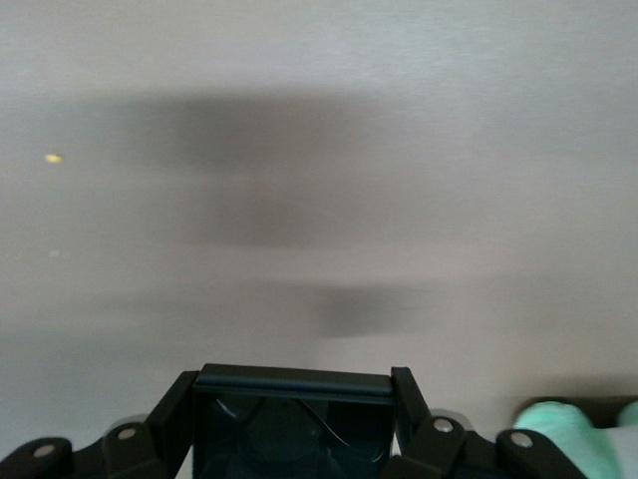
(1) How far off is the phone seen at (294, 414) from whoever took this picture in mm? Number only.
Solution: 133
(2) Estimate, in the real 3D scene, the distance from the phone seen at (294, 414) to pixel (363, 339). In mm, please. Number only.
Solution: 87
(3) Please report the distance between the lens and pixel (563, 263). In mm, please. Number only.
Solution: 197
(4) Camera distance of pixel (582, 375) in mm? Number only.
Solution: 221
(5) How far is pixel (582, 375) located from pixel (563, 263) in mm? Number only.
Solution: 75
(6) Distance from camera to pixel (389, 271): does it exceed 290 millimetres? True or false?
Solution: False.
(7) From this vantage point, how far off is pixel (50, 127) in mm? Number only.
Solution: 173
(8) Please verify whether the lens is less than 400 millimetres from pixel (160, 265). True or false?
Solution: True.
